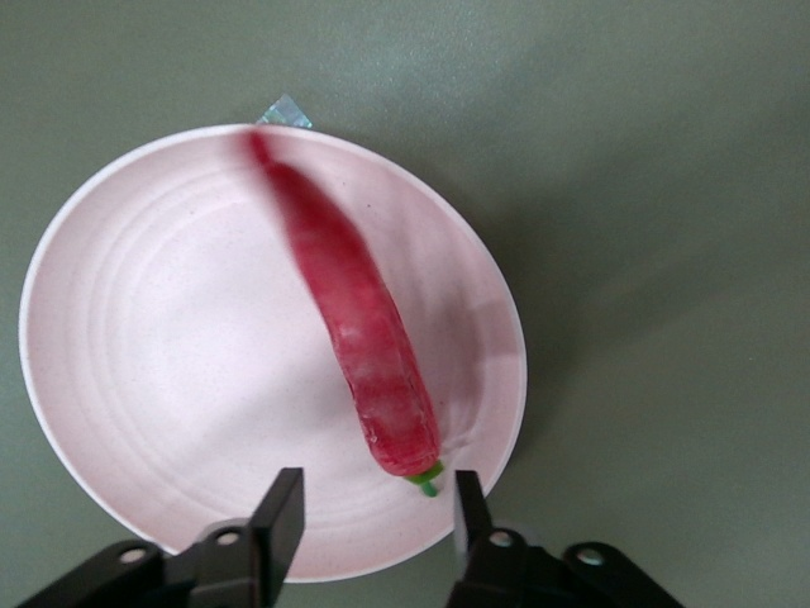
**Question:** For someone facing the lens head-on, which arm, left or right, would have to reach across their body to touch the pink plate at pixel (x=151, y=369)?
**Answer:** left

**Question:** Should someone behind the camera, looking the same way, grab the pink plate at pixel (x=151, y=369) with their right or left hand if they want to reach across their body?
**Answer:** right

